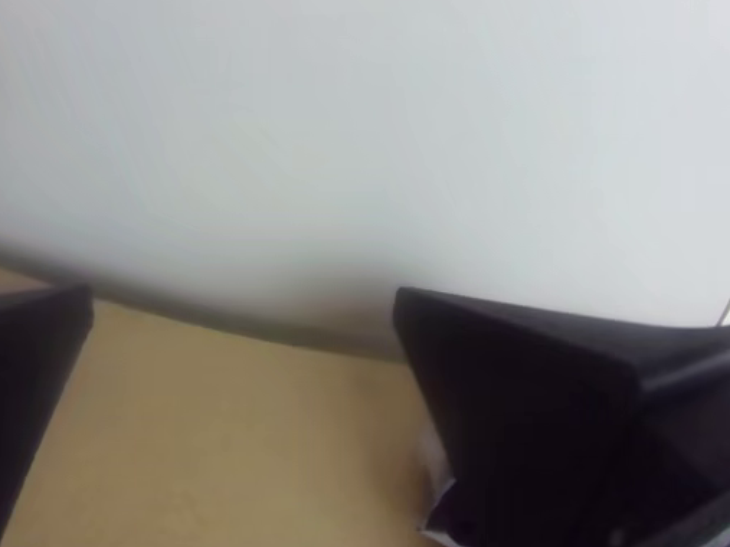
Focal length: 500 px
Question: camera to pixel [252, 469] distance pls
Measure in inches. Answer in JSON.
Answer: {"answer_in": 17.4}

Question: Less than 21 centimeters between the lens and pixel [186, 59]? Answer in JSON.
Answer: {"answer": false}

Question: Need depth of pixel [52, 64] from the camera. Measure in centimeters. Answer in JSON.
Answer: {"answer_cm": 50.9}

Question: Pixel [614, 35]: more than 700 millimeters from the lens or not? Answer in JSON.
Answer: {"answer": false}

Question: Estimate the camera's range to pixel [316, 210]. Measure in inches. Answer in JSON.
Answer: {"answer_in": 24.4}

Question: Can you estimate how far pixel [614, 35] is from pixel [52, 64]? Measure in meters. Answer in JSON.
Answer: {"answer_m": 0.706}

